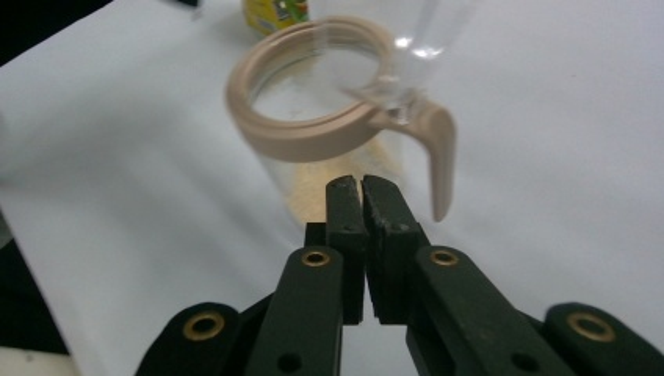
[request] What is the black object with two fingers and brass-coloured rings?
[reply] A robot gripper
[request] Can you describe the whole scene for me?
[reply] A black two-fingered gripper reaches over a white surface toward a clear container with a beige rim and handle. The container has some pale, grainy material inside and a clear lid that appears to be open. A yellow item with coloured markings is partly visible behind it.
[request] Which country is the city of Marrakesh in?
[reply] Marrakesh is in Morocco.
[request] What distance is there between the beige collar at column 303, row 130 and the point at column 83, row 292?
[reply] Around 205 mm
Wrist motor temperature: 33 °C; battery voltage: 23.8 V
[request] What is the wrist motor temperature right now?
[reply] The wrist motor temperature is 33 °C.
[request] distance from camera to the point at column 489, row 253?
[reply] Around 182 mm
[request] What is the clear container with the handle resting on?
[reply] It is resting on a white surface.
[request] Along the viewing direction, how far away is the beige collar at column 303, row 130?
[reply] Around 132 mm
